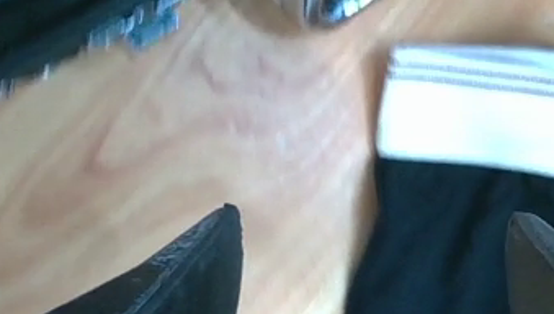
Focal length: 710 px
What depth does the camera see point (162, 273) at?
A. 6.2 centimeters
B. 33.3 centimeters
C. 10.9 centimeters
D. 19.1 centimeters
C.
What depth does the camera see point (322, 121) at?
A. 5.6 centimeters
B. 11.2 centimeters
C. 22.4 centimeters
C.
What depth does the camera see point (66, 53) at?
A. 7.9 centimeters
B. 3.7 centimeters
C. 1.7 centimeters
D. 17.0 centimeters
D.
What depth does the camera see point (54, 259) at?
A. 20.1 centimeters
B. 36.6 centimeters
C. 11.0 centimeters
A.
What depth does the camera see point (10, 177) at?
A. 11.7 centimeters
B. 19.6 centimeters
B.
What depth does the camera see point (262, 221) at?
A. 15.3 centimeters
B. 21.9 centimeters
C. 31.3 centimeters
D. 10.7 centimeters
B.
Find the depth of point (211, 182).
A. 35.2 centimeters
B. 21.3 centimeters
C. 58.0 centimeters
B.
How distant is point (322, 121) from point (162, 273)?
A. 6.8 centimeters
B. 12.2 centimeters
B.
